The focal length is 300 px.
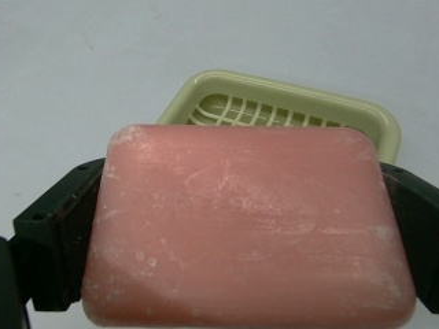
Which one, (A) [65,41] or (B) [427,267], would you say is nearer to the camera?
(B) [427,267]

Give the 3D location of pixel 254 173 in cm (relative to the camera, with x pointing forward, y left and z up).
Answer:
(7.2, -0.8, -0.2)

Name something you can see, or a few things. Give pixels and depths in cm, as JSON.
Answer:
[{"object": "pale green dish", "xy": [304, 109], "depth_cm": 16.9}, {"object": "pink soap", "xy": [250, 222], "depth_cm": 6.6}]

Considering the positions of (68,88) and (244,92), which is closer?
(244,92)

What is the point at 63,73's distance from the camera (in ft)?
0.864

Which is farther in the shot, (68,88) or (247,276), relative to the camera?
(68,88)

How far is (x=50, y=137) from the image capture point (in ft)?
0.732

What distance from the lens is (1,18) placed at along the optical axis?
339 mm

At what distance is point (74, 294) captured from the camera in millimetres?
68

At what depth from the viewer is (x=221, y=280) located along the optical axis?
0.060 metres

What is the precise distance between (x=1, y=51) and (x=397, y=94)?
365 mm

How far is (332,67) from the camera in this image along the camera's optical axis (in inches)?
8.55

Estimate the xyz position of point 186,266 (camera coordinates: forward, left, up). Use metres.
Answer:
(0.062, 0.007, -0.021)

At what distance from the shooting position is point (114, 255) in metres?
0.063

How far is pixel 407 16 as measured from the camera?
23.4 cm

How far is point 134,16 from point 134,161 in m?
0.274

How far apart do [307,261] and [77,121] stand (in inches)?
8.52

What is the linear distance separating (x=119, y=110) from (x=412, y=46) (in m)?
0.220
